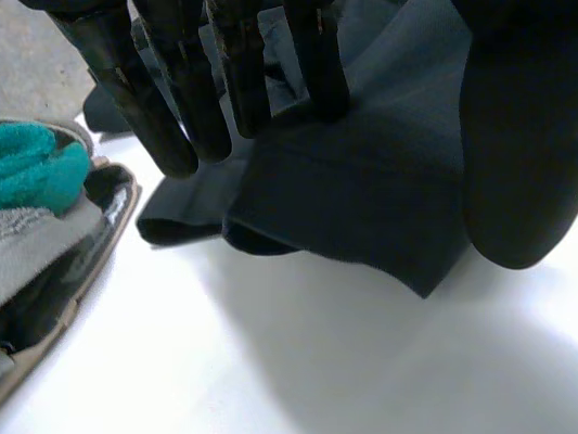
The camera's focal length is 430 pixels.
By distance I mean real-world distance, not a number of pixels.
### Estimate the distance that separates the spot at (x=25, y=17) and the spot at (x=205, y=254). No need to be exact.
49 centimeters

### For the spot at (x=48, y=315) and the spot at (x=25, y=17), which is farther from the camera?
The spot at (x=25, y=17)

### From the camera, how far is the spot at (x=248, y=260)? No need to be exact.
20 centimeters

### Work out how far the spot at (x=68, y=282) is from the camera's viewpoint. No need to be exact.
23 centimeters

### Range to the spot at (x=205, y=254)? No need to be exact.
22 centimeters

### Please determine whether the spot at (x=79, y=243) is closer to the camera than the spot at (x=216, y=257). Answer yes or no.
No

